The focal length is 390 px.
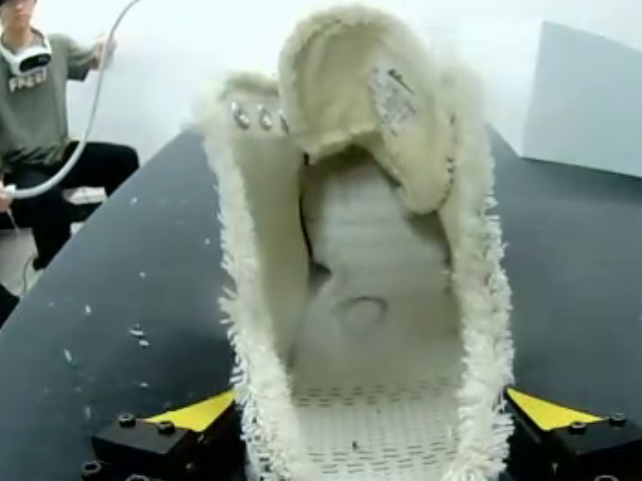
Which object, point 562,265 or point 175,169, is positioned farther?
point 175,169

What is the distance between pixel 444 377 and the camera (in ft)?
0.358

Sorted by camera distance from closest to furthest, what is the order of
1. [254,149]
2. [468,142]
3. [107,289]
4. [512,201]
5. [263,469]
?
[263,469] < [468,142] < [254,149] < [107,289] < [512,201]

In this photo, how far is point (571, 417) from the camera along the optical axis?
0.235 ft

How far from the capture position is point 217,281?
189 mm

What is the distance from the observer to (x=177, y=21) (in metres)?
1.358

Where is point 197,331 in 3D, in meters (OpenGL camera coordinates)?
(-0.054, -0.038, -0.159)

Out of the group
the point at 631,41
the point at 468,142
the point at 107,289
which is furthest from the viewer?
the point at 631,41

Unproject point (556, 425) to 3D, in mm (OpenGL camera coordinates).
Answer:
(53, -42, -69)

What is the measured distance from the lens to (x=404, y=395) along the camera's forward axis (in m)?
0.106

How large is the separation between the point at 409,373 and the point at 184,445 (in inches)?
2.79

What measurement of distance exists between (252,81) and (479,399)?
125 mm

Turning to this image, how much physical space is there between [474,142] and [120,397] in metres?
0.153

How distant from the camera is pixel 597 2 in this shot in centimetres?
112.1

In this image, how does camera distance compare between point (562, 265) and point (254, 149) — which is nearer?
point (254, 149)

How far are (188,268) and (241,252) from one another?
10.9 cm

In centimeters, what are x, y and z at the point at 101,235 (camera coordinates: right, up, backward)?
(-15.1, 0.5, -23.5)

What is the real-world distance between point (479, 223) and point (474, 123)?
2.9cm

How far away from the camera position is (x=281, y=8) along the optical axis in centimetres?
133.4

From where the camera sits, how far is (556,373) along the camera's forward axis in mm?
129

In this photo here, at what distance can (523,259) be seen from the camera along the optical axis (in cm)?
19.7

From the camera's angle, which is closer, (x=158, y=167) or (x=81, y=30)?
(x=158, y=167)

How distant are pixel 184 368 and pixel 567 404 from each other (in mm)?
151
